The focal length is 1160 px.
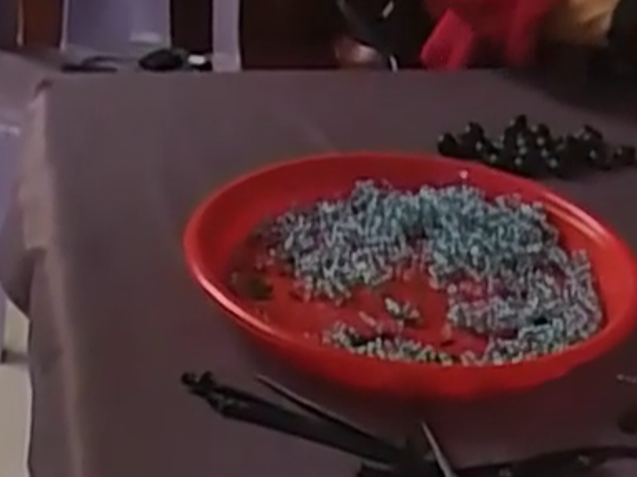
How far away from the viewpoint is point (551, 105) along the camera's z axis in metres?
0.957

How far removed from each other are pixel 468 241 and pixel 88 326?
0.230 meters

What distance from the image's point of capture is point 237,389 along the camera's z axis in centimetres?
56.2

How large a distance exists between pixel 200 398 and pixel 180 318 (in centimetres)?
5.5

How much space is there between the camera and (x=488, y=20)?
1.000 metres

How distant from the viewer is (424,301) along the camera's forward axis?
0.645m

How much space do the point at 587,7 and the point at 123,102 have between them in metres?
0.392

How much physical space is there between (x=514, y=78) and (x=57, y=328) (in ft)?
1.706

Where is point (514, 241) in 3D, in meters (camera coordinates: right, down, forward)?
(0.121, 0.002, 0.708)

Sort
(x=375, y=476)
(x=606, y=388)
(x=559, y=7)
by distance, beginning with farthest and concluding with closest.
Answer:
(x=559, y=7) → (x=606, y=388) → (x=375, y=476)

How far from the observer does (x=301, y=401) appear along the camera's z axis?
0.557 meters

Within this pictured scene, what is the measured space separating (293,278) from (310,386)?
0.342 ft

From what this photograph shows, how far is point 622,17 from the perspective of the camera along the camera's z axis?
92.6 centimetres

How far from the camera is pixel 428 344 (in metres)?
0.610

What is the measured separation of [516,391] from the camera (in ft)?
1.880

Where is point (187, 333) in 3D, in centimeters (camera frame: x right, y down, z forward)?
(-6.6, 4.8, 59.3)

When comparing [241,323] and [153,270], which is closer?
[241,323]

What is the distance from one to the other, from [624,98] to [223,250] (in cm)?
43.8

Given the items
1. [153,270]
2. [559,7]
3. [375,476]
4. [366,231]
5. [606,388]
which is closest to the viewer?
[375,476]

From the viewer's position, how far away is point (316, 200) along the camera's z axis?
0.735 m

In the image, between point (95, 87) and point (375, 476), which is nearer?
point (375, 476)

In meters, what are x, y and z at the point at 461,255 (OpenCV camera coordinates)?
(0.087, 0.010, 0.694)

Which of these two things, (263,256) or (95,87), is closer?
(263,256)
